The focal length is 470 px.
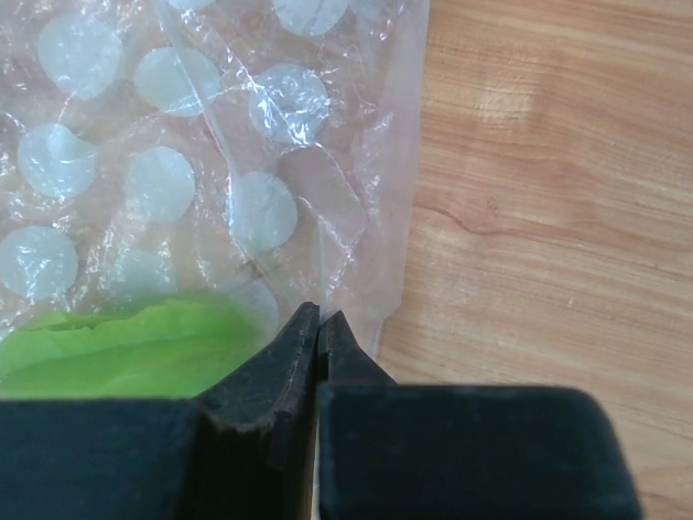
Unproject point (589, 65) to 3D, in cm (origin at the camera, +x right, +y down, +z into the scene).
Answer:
(8.4, -6.7, 16.3)

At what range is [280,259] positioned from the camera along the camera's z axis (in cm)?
17.5

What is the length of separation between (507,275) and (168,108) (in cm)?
14.0

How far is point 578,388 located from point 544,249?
0.056 meters

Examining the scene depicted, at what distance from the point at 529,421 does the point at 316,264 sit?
144 mm

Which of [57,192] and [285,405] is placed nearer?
[285,405]

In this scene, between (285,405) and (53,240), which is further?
(53,240)

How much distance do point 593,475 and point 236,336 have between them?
155 millimetres

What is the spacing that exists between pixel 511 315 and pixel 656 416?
0.214 feet

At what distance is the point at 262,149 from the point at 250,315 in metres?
0.062

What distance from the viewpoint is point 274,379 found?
8.8cm

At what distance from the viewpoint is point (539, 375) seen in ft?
0.580

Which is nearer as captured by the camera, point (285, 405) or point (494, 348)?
point (285, 405)

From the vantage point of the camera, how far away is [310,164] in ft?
0.564

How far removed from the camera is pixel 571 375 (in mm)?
176

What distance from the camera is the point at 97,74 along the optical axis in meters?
0.174

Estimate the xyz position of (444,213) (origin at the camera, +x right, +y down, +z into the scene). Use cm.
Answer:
(3.6, -1.7, 17.3)

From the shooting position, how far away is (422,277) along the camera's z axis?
0.580 ft

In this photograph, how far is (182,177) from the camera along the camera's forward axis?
17.7cm

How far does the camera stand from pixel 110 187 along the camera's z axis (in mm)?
180

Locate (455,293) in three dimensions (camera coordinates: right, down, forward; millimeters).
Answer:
(41, 12, 176)
